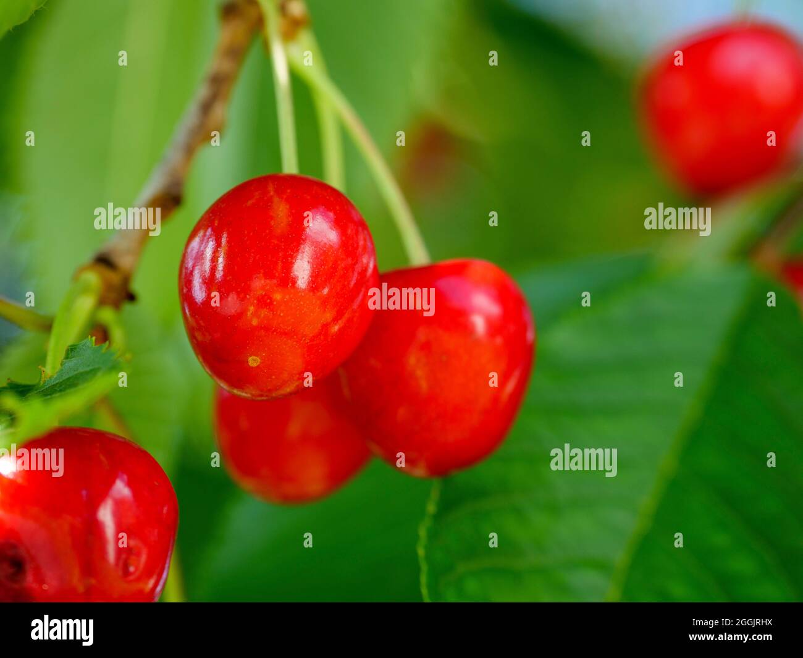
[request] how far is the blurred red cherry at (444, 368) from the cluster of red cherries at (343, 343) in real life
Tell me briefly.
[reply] Roughly 14 millimetres.
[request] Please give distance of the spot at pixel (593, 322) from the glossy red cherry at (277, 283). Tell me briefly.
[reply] Somewhere around 79 millimetres.
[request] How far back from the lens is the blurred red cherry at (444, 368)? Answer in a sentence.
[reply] That's 149 millimetres.
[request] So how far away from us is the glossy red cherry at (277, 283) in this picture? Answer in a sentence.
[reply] Its depth is about 135 millimetres.
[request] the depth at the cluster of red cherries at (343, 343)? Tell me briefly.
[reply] About 140 millimetres from the camera.
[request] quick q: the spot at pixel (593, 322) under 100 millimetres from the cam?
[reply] Nope.
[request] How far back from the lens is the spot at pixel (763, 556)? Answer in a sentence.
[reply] That's 172 millimetres.
